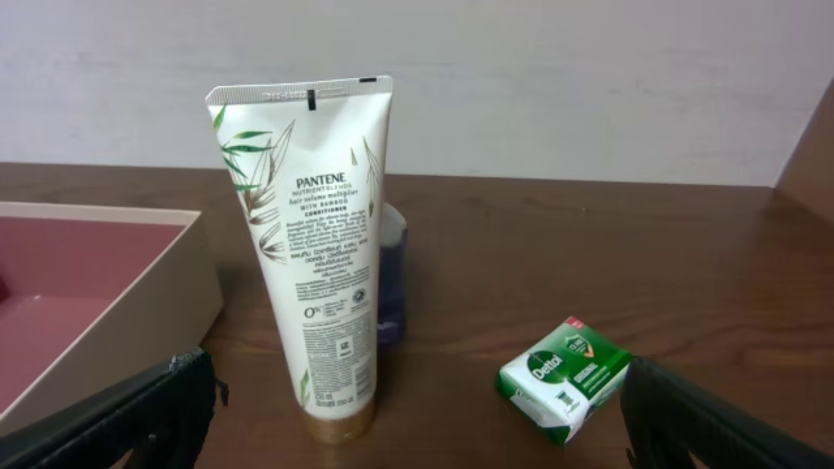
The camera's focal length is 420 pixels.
- Which one's closer to the fingers, the Pantene tube @ (313,261) or the soap box @ (562,378)? Answer in JSON.
- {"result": "Pantene tube"}
